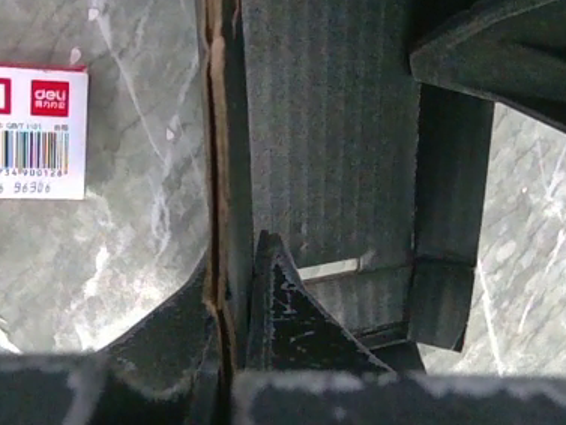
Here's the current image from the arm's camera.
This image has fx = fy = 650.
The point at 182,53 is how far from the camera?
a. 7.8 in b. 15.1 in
a
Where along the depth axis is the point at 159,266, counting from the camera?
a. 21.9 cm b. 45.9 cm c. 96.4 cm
a
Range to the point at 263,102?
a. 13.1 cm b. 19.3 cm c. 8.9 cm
b
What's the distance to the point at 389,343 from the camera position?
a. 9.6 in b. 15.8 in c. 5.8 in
a
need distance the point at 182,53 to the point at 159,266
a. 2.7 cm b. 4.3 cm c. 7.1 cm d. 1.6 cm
c
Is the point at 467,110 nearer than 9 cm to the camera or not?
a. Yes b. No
b
